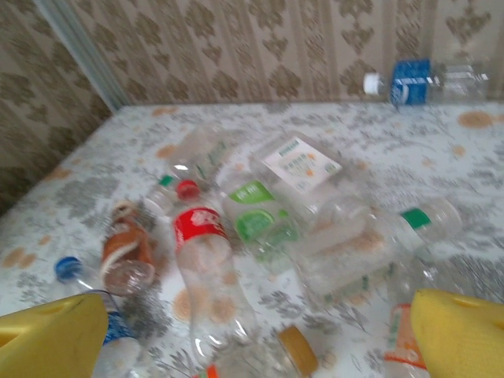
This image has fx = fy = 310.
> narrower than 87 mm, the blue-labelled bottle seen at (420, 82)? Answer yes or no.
yes
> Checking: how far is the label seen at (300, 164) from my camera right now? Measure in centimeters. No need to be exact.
37 cm or so.
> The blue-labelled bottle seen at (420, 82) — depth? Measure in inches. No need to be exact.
That's 17 in.
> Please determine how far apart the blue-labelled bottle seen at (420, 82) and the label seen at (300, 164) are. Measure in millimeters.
218 mm or so.
